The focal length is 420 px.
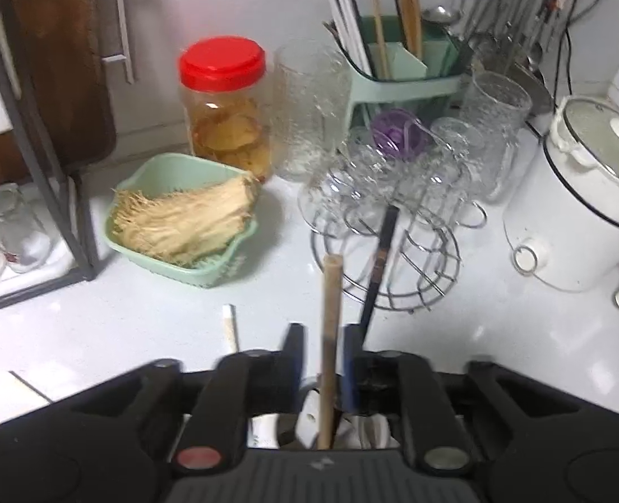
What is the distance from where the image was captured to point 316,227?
1.558 feet

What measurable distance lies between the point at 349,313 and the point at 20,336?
347mm

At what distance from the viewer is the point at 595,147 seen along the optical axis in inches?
13.17

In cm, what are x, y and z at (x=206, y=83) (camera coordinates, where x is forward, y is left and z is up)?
(37.8, 10.1, 16.2)

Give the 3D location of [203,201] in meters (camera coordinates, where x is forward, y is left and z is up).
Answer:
(0.382, 0.099, 0.046)

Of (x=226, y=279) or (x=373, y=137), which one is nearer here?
(x=373, y=137)

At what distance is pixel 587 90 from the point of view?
793mm

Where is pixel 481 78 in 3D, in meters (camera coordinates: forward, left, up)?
(0.441, -0.205, 0.206)

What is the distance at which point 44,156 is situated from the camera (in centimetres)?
35.3

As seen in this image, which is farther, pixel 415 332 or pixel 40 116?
pixel 415 332

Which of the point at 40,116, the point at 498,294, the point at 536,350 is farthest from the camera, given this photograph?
the point at 498,294

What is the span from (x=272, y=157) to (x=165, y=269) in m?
0.207

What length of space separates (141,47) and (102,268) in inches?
9.71

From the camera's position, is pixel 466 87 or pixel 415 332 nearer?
pixel 415 332

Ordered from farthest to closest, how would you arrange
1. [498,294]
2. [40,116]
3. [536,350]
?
[498,294] → [536,350] → [40,116]

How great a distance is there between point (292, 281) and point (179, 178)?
169 millimetres

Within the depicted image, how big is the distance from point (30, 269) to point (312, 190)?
1.136 feet

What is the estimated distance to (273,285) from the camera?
428mm

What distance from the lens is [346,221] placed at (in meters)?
0.417

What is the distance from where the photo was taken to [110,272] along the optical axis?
414 mm

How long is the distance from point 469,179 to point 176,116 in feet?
1.193

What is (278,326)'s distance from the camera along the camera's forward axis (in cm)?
40.1

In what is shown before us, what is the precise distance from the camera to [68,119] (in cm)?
35.3
